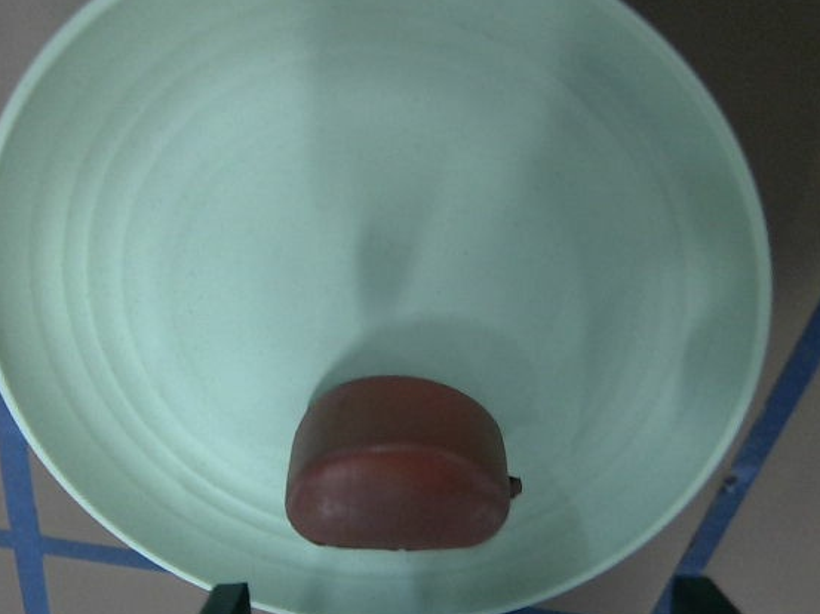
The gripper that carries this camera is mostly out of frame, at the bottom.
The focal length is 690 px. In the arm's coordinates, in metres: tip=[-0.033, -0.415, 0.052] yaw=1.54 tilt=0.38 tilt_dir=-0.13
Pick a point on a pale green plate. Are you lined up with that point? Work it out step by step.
Pale green plate: pixel (252, 202)
Going straight down, the gripper lands at: (453, 520)
Offset right in the picture ≈ -0.051 m
Offset up in the picture ≈ 0.078 m
Picture right, in the arm's axes = (cos(yaw), sin(yaw)) = (cos(1.54), sin(1.54)) = (0.031, 1.000)
Picture up, in the arm's axes = (-sin(yaw), cos(yaw)) = (-1.000, 0.031)
Move = offset right × picture right + offset up × picture up = -0.051 × (0.031, 1.000) + 0.078 × (-1.000, 0.031) = (-0.080, -0.049) m
Goal = tip + move = (-0.033, -0.415) + (-0.080, -0.049) = (-0.113, -0.464) m
Distance to move = √((-0.080)² + (-0.049)²) = 0.094 m
Lined up (within 0.02 m)? 0.094 ≥ 0.02, so no
